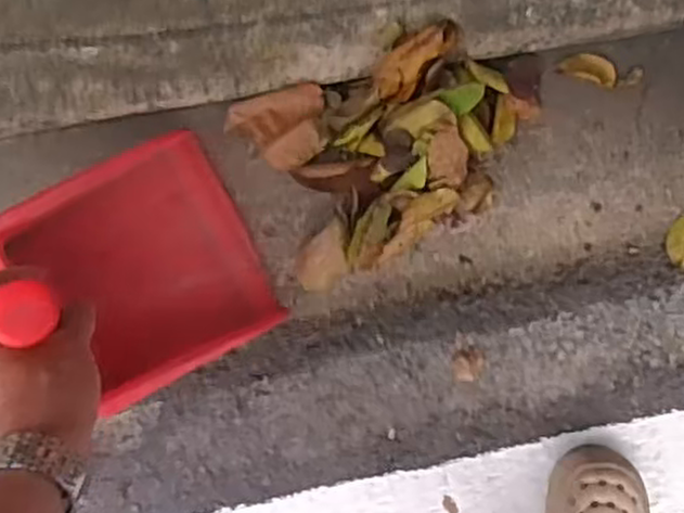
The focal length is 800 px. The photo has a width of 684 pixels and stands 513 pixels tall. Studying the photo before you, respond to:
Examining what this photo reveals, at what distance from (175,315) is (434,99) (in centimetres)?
34.2

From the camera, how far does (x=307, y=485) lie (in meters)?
0.909

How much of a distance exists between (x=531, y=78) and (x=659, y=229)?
23.3 centimetres

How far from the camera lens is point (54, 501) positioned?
44.5 centimetres

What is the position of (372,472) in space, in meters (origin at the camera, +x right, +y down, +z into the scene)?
(0.036, 0.232, 0.900)

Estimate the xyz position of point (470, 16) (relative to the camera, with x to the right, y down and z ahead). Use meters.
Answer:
(0.136, -0.254, 0.819)

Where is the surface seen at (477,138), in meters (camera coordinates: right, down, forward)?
(0.147, -0.128, 0.849)

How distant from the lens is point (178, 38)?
80.4 centimetres

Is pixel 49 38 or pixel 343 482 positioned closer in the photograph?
pixel 49 38

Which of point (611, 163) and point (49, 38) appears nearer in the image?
point (49, 38)

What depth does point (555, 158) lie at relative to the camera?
88.5 centimetres

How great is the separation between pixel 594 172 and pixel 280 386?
424 mm

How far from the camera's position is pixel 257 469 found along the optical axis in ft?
2.964

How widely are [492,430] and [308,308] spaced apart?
0.247 m

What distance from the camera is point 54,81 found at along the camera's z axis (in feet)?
2.680

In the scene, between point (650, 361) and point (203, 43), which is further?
point (650, 361)

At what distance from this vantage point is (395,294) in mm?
903

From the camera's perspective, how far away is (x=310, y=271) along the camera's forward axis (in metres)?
0.895

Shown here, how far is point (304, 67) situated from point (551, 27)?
0.269 meters

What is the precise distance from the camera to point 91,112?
84.0cm

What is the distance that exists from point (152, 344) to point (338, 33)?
1.195ft
